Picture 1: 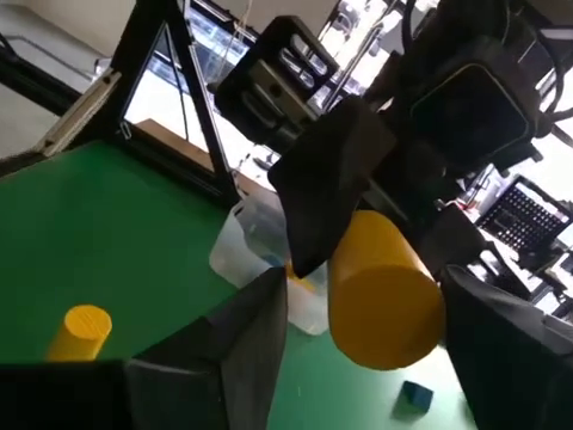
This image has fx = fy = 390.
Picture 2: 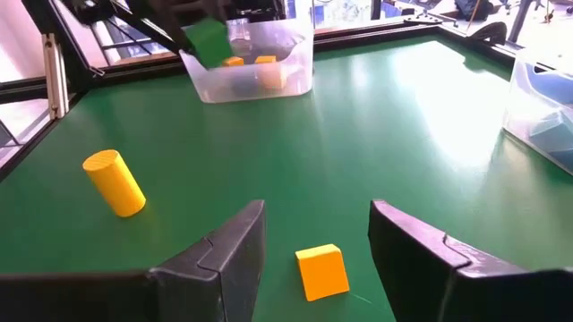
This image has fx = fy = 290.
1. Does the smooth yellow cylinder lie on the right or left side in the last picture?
left
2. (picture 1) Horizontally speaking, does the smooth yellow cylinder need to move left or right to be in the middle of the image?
left
